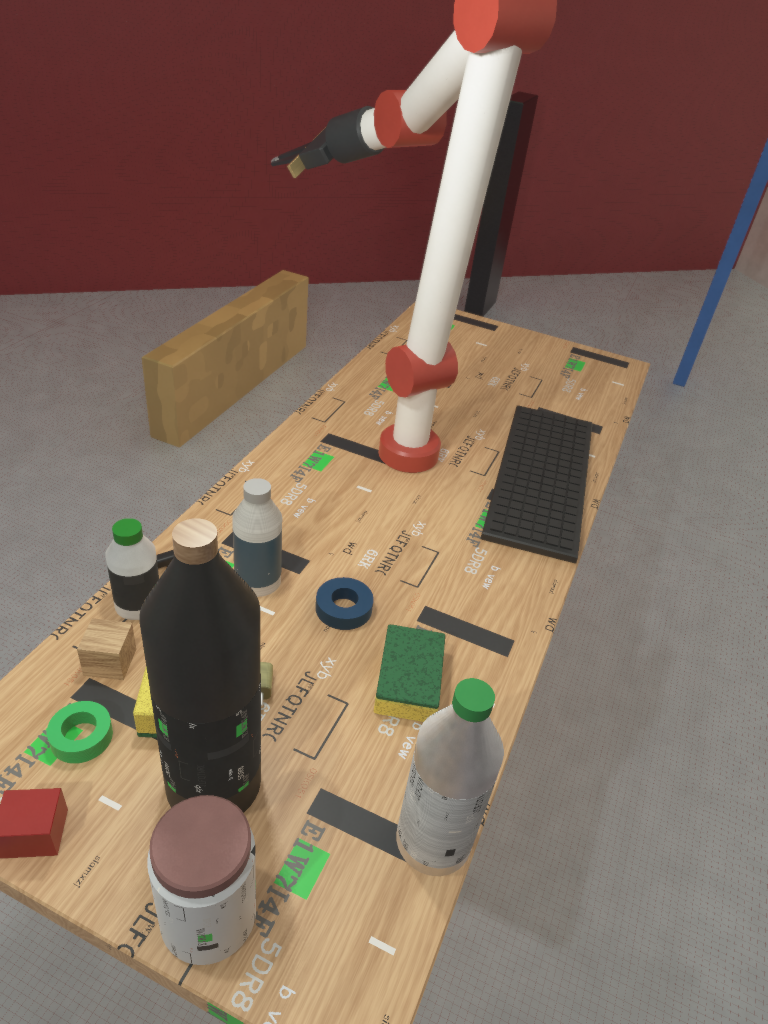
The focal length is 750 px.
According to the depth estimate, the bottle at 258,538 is 84 cm from the camera.
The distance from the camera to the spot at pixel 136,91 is 253 cm.
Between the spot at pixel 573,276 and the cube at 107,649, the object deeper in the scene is the spot at pixel 573,276.
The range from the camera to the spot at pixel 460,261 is 92 cm.
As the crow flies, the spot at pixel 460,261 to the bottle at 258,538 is 42 cm.
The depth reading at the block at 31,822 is 62 cm.
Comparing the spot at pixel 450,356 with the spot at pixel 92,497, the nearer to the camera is the spot at pixel 450,356.
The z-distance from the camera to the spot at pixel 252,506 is 83 cm.
